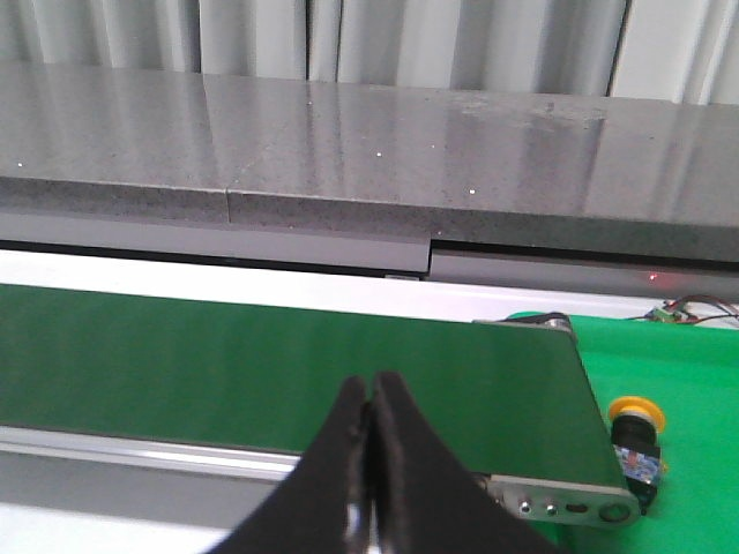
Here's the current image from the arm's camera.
Q1. How far does the camera sit from point 584,110?
A1. Depth: 96.7 centimeters.

Q2. Guess how far point 529,177 is from the lens.
A2. Around 66.0 centimeters.

Q3. Is point 544,388 nearer to the camera than point 238,188, or the other way round?
A3. Point 544,388 is nearer the lens.

Q4. Point 238,188 from point 428,416, distance?
A4. The distance is about 34.3 centimeters.

